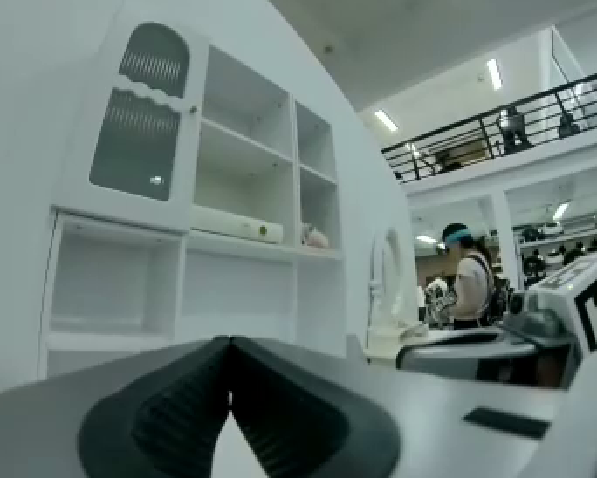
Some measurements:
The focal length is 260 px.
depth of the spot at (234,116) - 102 cm
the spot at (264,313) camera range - 103 cm
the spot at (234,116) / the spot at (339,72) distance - 463 cm
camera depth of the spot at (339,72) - 463 cm
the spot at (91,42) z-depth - 55 cm
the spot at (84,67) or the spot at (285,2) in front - the spot at (84,67)
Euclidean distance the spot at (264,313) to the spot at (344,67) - 510 cm
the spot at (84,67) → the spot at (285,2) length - 439 cm
